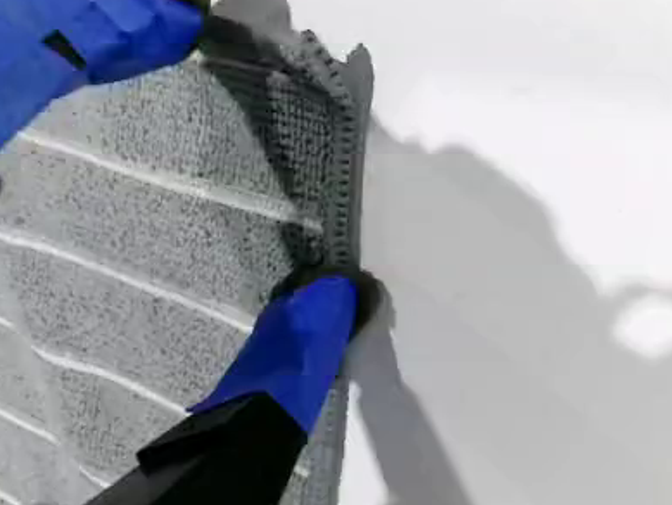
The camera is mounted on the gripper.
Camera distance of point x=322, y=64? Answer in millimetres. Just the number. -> 125
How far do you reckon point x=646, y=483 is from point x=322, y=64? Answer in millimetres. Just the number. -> 83
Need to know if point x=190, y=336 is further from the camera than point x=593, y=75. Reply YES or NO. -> YES.
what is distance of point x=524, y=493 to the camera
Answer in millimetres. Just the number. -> 134
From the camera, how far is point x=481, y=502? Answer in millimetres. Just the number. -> 140
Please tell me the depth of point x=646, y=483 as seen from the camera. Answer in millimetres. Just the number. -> 120
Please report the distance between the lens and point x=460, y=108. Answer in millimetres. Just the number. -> 120
